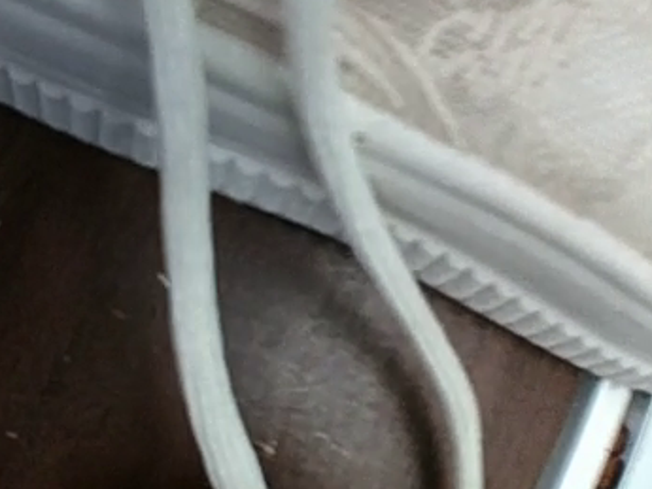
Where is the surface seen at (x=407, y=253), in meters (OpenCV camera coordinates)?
(0.012, 0.001, 0.095)

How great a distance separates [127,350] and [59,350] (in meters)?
0.012

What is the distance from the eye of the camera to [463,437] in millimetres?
113

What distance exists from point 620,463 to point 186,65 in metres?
0.125

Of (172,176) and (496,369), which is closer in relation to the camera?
(172,176)

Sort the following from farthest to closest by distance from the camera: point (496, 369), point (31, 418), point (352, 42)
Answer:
point (496, 369), point (31, 418), point (352, 42)

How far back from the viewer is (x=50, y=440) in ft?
0.320

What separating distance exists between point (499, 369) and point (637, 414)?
1.61 inches

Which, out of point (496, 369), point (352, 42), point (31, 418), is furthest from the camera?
point (496, 369)

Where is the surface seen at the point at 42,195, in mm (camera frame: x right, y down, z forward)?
(-47, -8, 99)

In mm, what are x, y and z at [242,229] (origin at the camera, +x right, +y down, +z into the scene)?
(-14, -3, 108)

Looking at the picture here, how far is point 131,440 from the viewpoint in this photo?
0.101 m

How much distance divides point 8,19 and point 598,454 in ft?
0.448

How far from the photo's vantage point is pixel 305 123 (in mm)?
68

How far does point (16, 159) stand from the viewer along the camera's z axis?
0.098 meters

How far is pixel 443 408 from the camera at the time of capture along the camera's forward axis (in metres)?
0.117

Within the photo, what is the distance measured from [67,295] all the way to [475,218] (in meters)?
0.066

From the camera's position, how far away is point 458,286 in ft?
0.334

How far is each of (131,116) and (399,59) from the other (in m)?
0.038

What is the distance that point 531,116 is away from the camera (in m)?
0.063

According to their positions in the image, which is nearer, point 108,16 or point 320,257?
point 108,16

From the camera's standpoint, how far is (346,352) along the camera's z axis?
4.42 inches
